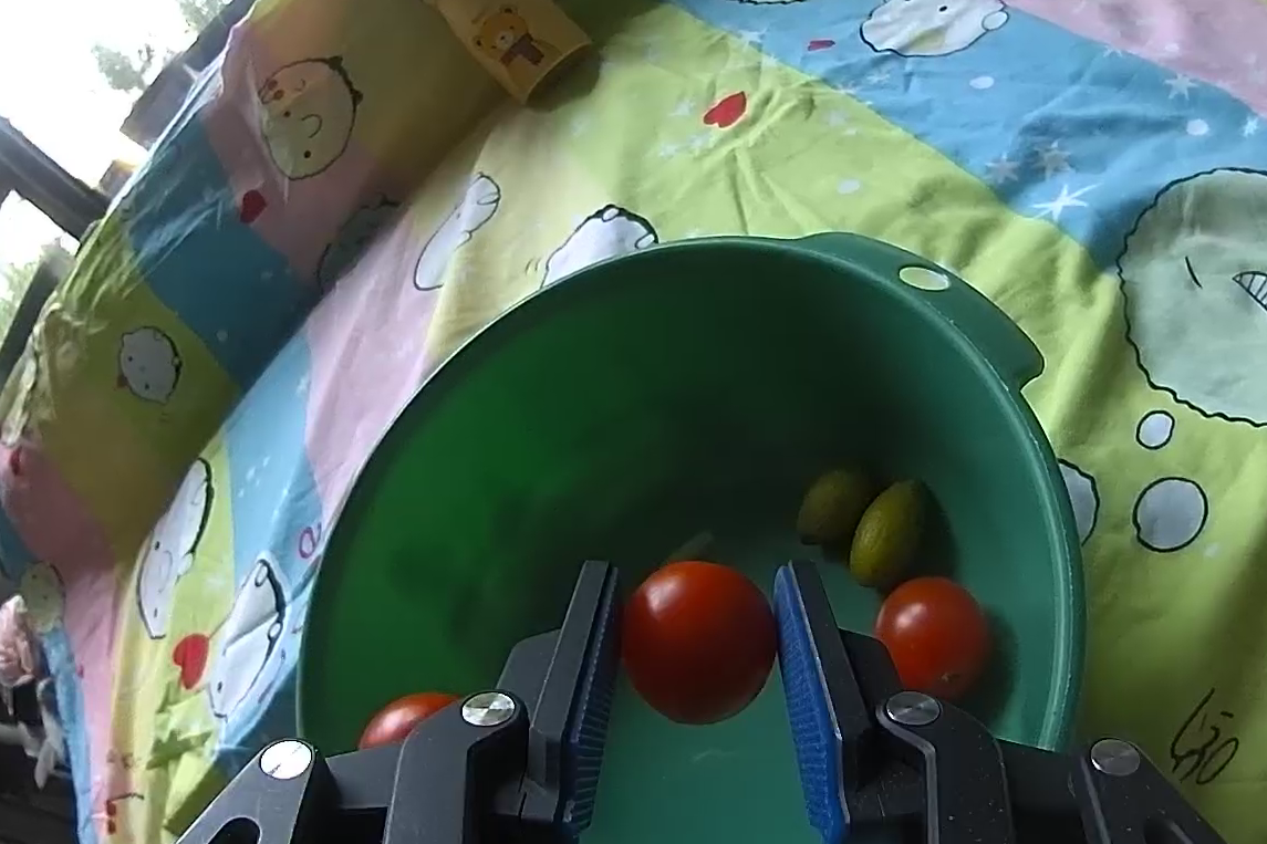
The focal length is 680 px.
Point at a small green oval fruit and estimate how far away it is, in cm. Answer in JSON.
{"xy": [829, 509], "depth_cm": 19.2}
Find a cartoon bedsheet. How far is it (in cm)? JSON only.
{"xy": [879, 60], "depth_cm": 30.4}
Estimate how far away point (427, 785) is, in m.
0.061
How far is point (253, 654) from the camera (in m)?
0.302
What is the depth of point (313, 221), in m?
0.465
